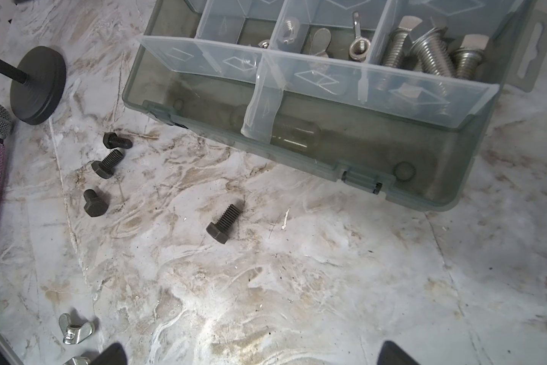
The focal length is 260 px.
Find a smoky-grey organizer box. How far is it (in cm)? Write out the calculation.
Pixel: (383, 128)
Edges: (122, 97), (497, 97)
Apparent size = 497 - 122 = 375 px
Physical size ≈ 29.8 cm
Distance from the camera = focal length * physical size / apparent size = 260 * 29.8 / 375 = 20.7 cm
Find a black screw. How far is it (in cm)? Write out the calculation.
Pixel: (218, 228)
Edges: (213, 237), (236, 207)
Apparent size = sqrt((236 - 213)^2 + (237 - 207)^2) = 38 px
Physical size ≈ 3.4 cm
Distance from the camera = focal length * physical size / apparent size = 260 * 3.4 / 38 = 23.3 cm
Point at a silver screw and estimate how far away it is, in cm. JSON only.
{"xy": [423, 43], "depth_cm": 17.5}
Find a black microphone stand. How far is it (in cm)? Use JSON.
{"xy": [39, 75], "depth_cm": 37.9}
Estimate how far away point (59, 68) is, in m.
0.378
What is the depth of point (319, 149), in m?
0.227
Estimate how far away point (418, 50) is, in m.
0.179
